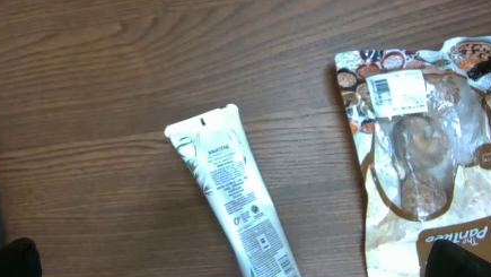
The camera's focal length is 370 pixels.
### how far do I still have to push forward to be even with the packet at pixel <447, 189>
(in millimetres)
Approx. 200 millimetres.

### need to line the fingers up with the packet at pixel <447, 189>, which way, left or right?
Should be right.

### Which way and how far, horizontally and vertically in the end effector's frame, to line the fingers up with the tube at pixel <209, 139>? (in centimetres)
Move the gripper 1.8 centimetres left and 8.8 centimetres down.

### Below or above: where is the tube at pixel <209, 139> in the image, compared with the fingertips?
In the image, the tube at pixel <209, 139> is above the fingertips.

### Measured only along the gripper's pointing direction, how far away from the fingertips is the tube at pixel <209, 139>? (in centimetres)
About 23.6 centimetres along the axis.

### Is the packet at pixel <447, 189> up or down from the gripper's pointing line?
You'd move down.

